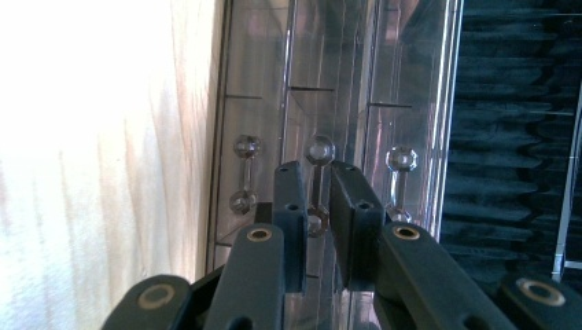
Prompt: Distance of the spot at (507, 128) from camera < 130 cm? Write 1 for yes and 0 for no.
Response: 0

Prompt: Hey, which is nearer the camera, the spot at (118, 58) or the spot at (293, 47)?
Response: The spot at (118, 58) sits closer.

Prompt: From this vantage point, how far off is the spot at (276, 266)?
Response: About 5.8 cm from the camera.

